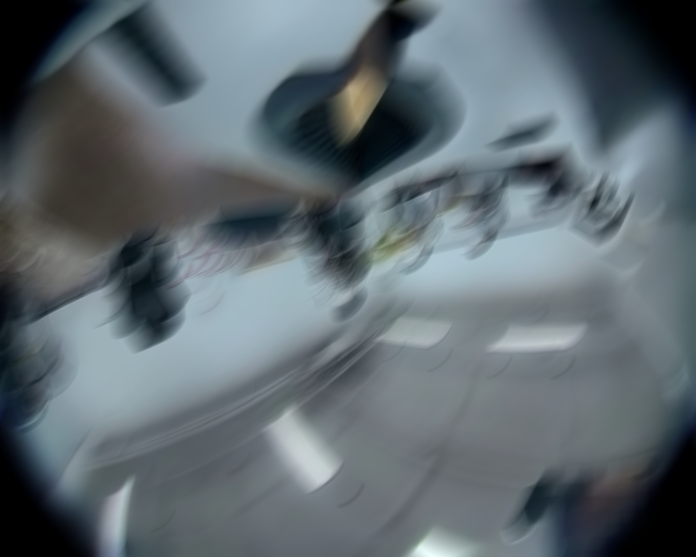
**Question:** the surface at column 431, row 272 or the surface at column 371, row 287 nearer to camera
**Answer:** The surface at column 431, row 272 is closest.

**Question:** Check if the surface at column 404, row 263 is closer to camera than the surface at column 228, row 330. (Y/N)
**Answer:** N

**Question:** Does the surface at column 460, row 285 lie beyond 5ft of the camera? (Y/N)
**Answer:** Y

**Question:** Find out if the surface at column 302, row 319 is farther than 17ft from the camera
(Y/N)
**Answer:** N

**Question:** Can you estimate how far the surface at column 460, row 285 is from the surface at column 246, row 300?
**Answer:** I'd say 14.1ft.

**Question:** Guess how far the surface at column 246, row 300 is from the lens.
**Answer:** I'd say 8.7ft.

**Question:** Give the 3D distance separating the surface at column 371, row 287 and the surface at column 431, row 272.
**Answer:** I get 6.0ft.

